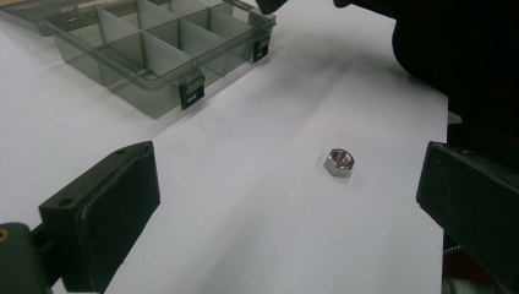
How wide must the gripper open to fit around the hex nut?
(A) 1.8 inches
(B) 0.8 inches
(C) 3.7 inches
B
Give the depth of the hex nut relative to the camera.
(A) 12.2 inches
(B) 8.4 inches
B
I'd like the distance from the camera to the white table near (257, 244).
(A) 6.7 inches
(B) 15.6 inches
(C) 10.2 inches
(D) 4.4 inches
A
